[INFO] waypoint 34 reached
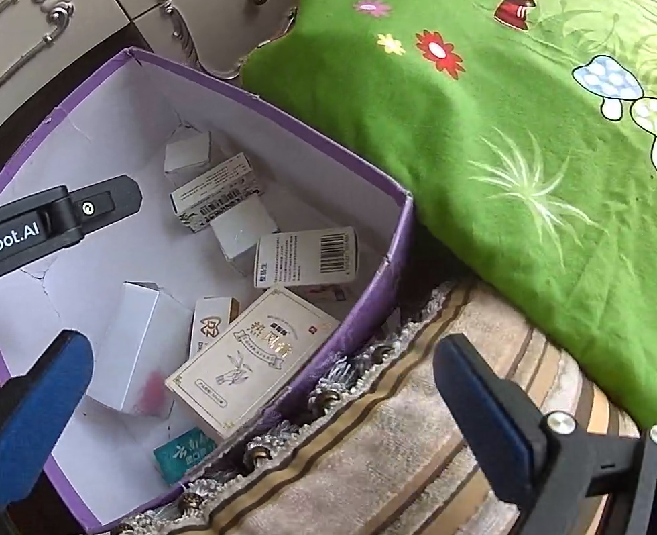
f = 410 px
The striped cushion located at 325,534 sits 104 millimetres from the camera.
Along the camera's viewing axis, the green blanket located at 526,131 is 195 millimetres out.
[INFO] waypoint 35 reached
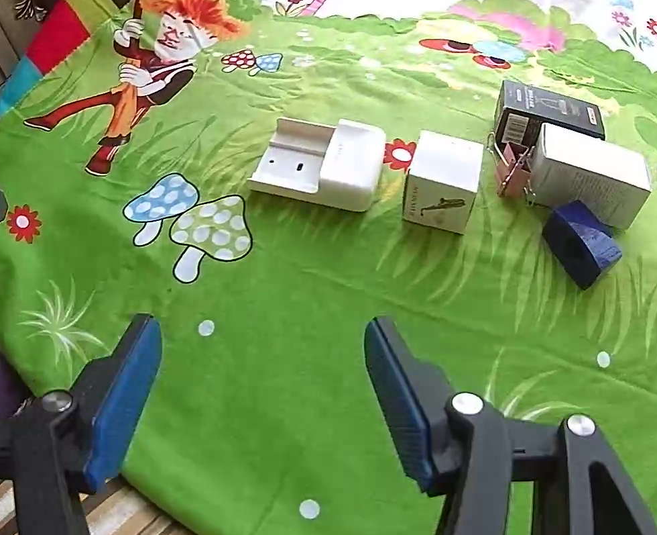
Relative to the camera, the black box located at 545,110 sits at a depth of 246 millimetres.
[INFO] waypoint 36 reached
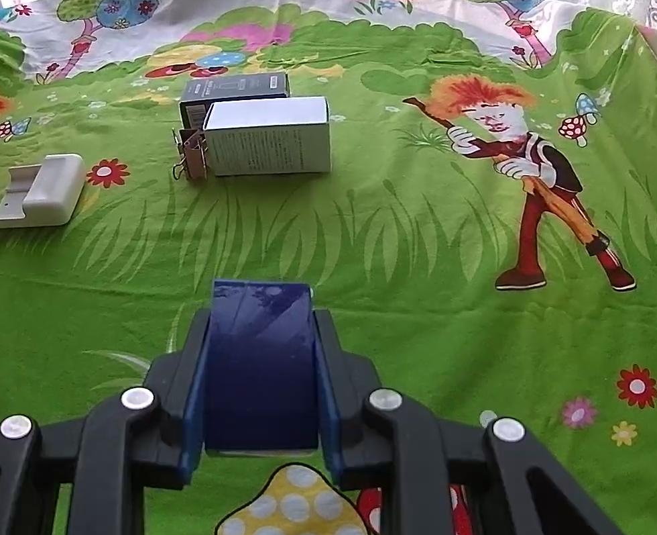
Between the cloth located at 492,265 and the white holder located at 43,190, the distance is 303 millimetres.
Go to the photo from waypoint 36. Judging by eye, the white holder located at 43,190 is 236 millimetres from the camera.
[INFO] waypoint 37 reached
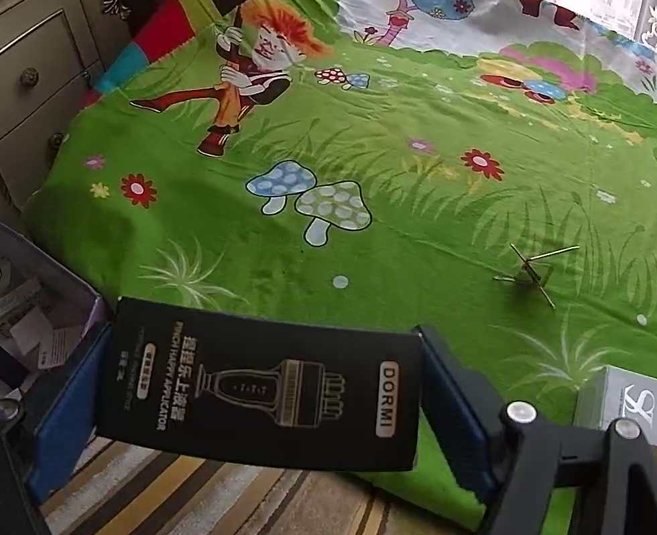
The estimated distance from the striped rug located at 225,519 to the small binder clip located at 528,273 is 238 millimetres.
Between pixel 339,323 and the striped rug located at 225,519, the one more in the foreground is the striped rug located at 225,519.
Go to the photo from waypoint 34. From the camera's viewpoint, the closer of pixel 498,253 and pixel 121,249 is pixel 498,253.
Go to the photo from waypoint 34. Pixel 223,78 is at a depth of 451 millimetres.
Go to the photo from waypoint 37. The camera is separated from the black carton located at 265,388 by 95 millimetres.
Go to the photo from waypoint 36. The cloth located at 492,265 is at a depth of 239 millimetres.
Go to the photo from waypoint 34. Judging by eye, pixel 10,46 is 271 millimetres from the camera.
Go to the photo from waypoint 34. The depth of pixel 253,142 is 295 millimetres.
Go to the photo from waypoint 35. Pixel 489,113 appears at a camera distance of 302 millimetres.
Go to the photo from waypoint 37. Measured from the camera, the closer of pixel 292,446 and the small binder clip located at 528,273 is pixel 292,446.
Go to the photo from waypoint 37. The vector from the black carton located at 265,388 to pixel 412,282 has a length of 184 millimetres.
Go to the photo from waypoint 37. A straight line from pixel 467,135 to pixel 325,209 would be 165 millimetres long.
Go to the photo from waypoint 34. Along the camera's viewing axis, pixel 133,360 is 239 millimetres out.
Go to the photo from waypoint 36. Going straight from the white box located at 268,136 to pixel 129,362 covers 163 millimetres.
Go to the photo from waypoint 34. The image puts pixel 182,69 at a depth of 268 millimetres.
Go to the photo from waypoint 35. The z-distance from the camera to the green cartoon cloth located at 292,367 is 209 millimetres.
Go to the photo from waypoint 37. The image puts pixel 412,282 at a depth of 264 millimetres.
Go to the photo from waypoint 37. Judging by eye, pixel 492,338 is 240 millimetres from the camera.
